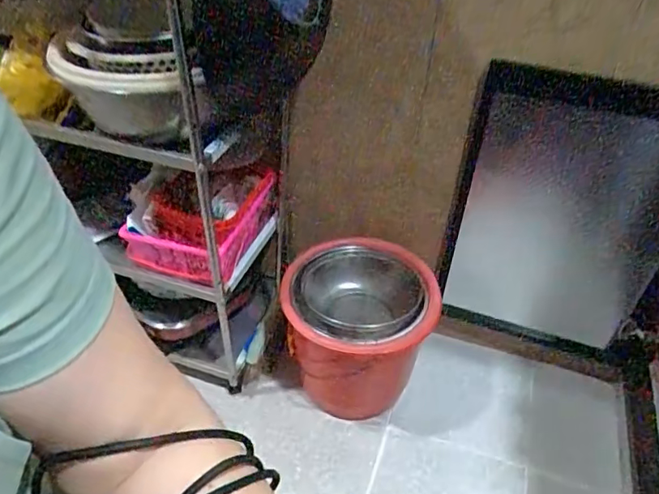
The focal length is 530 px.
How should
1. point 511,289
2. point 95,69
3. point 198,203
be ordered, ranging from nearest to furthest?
point 95,69
point 198,203
point 511,289

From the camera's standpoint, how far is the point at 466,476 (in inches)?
43.79

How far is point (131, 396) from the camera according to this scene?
0.971ft

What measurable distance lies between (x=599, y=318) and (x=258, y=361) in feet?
2.593

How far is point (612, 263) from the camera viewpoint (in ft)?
3.809

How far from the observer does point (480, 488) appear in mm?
1092

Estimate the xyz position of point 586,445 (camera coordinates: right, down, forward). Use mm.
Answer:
(542, 418, 1113)

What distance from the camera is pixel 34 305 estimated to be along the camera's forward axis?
0.735ft

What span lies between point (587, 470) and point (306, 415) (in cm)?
60.4

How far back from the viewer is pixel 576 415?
3.849 feet

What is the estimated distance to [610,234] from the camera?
112.3 cm

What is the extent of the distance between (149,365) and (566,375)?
3.903 feet

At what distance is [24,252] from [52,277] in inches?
0.65

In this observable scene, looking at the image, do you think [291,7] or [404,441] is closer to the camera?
[291,7]

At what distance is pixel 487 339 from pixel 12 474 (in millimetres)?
1227

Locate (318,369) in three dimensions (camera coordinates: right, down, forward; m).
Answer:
(-0.026, 0.283, 1.214)

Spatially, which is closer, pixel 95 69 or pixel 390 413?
pixel 95 69

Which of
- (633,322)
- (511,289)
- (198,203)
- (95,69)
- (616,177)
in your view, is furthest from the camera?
(511,289)

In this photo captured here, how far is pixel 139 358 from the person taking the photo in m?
0.296

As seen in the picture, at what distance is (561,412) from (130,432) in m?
1.129

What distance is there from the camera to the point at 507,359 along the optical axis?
4.303 feet

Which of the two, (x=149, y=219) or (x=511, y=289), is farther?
(x=511, y=289)

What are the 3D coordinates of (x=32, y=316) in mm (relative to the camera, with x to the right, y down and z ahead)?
(-126, 29, 223)
